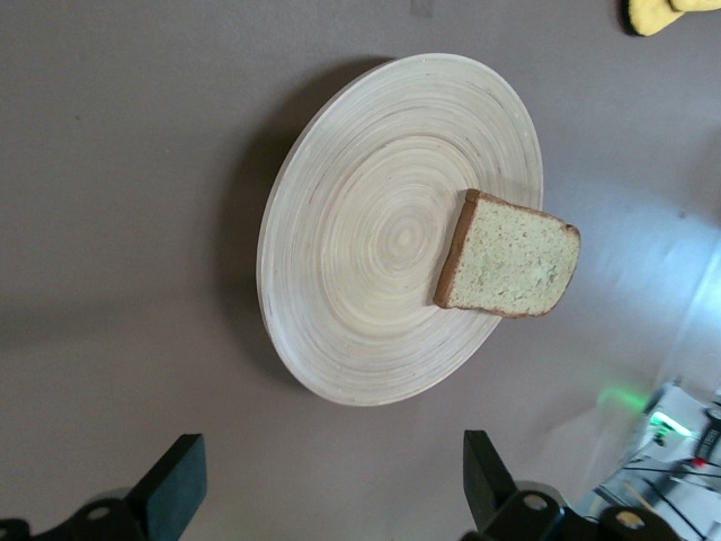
the plate at (361, 248)/point (97, 118) farther from lens	The plate at (361, 248).
point (104, 21)/point (471, 65) closer to camera	Point (104, 21).
point (238, 196) camera distance	30.4cm.
estimated depth of point (532, 218)	41.9cm.
